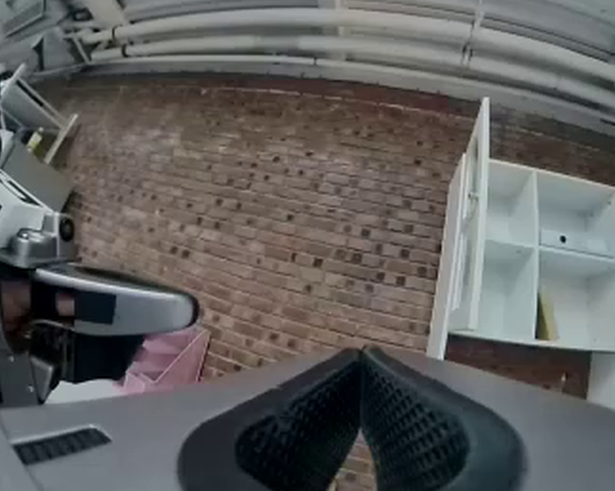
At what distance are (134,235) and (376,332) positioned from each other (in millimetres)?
1444

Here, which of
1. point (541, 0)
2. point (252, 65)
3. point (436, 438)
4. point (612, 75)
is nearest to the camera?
point (436, 438)

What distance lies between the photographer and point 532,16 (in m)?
1.033

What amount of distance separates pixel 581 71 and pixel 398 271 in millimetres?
1408

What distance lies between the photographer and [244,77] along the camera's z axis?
6.063 ft

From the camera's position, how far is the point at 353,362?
108 millimetres

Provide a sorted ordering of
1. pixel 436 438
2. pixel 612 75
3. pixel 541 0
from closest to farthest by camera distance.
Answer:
pixel 436 438, pixel 612 75, pixel 541 0

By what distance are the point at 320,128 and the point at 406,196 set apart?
650 mm

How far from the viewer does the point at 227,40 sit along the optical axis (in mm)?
1567

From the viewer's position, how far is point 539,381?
0.969m

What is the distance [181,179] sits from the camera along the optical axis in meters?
1.675

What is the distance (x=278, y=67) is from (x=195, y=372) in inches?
73.40

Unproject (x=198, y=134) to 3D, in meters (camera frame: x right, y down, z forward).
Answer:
(-0.720, -0.695, 1.758)

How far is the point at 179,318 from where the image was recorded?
0.186 metres

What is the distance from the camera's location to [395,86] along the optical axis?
1.567 meters

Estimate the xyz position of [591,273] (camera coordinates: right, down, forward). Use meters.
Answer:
(1.191, 0.168, 0.884)

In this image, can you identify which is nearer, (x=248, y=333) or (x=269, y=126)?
(x=248, y=333)

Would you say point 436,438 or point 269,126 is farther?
point 269,126

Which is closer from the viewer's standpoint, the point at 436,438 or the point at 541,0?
the point at 436,438

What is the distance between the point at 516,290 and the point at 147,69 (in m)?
3.054

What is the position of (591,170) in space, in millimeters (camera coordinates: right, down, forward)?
(1642, -389, 1148)

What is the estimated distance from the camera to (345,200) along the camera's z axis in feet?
4.627

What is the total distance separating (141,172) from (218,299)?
103.5cm
